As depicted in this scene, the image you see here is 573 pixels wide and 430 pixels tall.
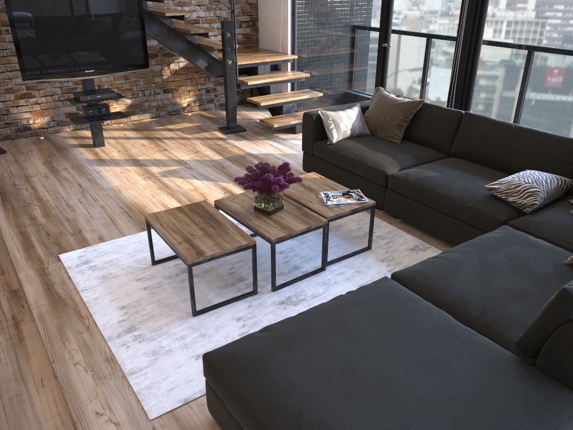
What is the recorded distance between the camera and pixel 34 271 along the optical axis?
122 inches

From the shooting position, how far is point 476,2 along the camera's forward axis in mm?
4081

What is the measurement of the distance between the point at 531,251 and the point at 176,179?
9.84 feet

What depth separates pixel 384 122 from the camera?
425 centimetres

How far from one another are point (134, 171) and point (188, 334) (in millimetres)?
2539

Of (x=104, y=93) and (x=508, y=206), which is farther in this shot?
(x=104, y=93)

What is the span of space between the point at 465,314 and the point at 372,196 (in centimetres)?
183

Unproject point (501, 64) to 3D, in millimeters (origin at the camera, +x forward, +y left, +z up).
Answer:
(4091, -1769, 1306)

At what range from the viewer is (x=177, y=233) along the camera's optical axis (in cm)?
278

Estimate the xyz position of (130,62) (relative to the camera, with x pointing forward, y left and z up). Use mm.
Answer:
(5008, 1573, 1616)

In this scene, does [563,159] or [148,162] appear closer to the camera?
[563,159]

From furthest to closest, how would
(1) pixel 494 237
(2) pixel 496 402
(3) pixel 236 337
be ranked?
1. (1) pixel 494 237
2. (3) pixel 236 337
3. (2) pixel 496 402

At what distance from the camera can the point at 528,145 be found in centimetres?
345

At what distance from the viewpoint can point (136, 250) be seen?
331 centimetres

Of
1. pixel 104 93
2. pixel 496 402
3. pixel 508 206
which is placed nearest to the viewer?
pixel 496 402

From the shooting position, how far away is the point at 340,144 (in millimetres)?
4159

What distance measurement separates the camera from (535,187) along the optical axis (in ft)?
9.92

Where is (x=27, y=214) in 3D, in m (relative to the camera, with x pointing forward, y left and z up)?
(3.81, 1.99, 0.06)

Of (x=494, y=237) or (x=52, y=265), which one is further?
(x=52, y=265)

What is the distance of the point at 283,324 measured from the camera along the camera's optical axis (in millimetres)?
2059

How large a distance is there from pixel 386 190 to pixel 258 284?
4.39ft

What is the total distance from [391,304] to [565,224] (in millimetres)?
1349

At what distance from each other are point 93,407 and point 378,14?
4.45m
